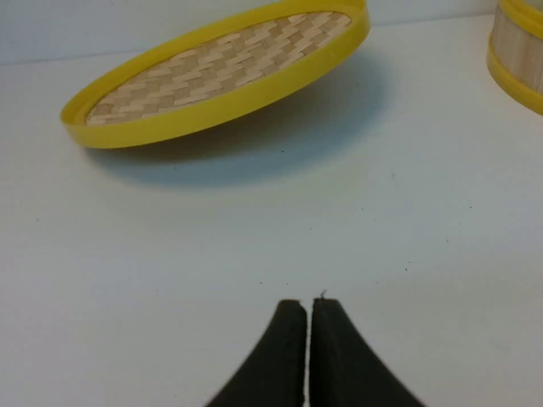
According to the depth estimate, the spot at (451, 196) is 34.5 centimeters from the camera.
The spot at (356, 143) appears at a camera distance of 40.2 centimeters.
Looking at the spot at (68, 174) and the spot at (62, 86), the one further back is the spot at (62, 86).
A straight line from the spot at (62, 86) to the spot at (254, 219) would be 29.5 centimeters long.
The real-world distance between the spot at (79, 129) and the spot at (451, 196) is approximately 26.3 centimeters.
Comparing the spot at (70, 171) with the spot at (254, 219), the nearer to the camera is the spot at (254, 219).
